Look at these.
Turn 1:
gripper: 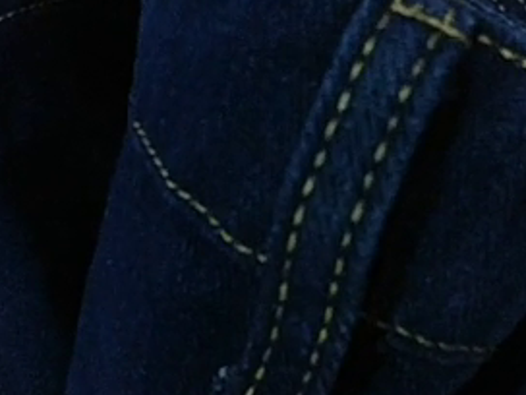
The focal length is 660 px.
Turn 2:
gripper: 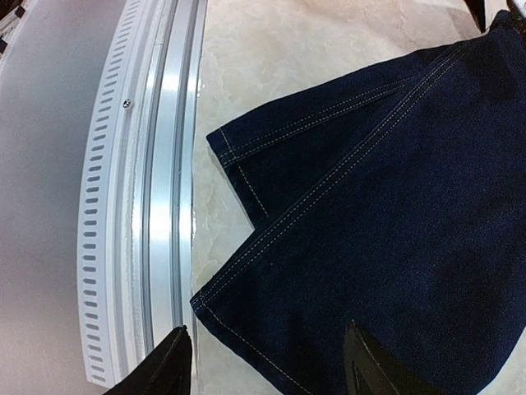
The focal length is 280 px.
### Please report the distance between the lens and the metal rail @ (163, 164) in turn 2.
0.232 m, roughly.

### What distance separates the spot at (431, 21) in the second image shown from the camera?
I'd estimate 0.225 m.

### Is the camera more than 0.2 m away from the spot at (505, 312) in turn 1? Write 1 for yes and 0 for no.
0

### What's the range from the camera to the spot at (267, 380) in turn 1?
I'd estimate 0.080 m.

